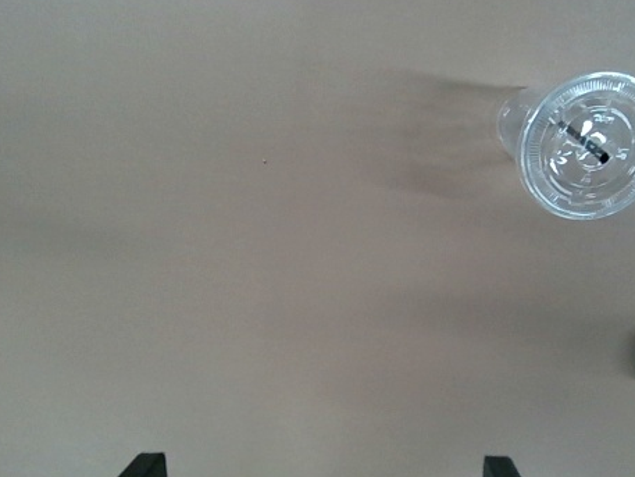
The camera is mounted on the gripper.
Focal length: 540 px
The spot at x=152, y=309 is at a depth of 0.56 m.
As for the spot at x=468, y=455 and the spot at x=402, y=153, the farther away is the spot at x=468, y=455.
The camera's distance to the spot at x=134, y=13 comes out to 0.47 m.
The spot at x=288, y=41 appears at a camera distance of 0.47 m.
